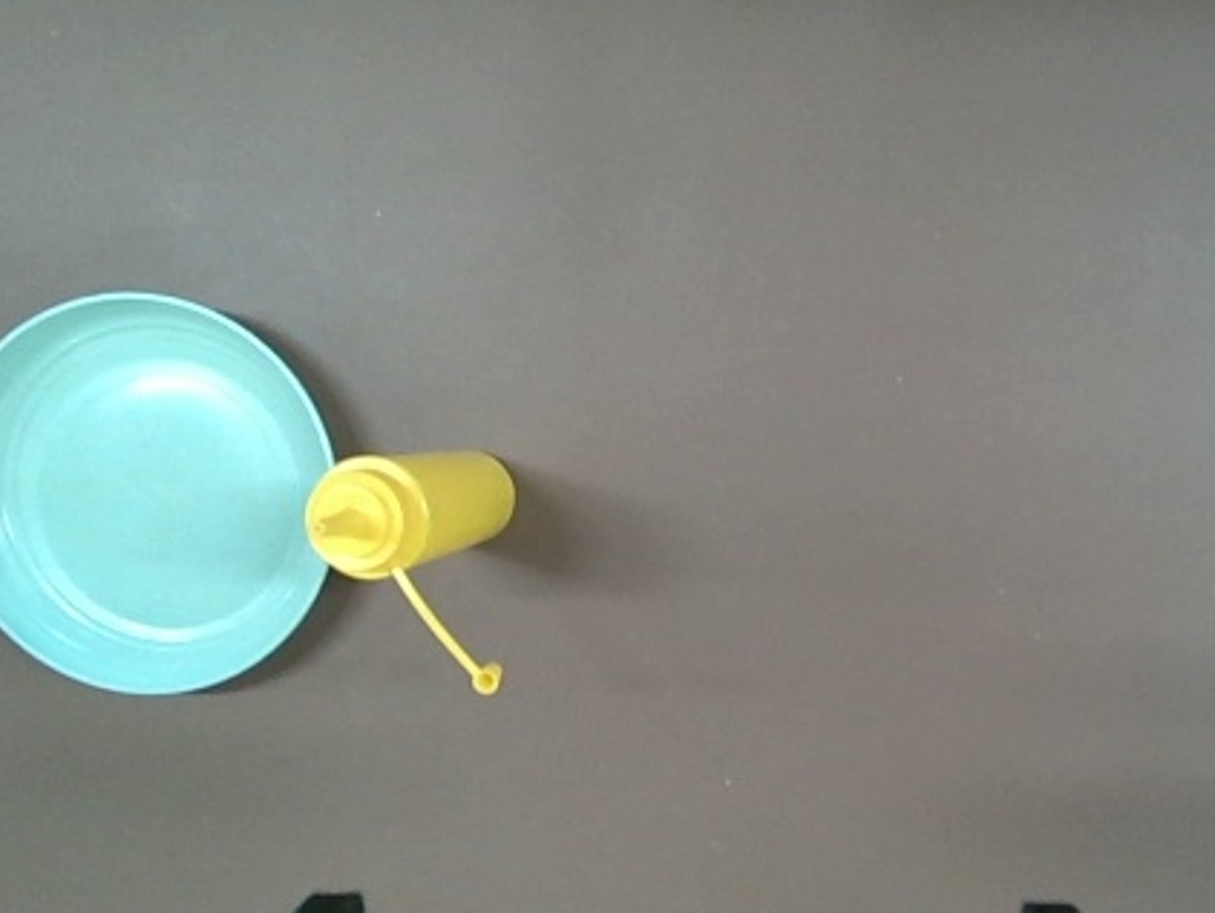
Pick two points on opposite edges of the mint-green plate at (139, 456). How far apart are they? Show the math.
Real size: about 19.7 cm
Edges: (124, 689), (144, 295)
Size in the image = sqrt((144 - 124)^2 + (689 - 295)^2) = 395 px
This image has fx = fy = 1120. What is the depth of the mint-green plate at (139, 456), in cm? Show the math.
Depth = focal length * real size / size in the image = 1120 * 19.7 / 395 = 55.9 cm
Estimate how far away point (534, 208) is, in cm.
55.1
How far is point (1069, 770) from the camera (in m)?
0.573
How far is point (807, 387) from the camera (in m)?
0.556
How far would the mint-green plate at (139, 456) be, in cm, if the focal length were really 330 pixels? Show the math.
Depth = focal length * real size / size in the image = 330 * 19.7 / 395 = 16.5 cm
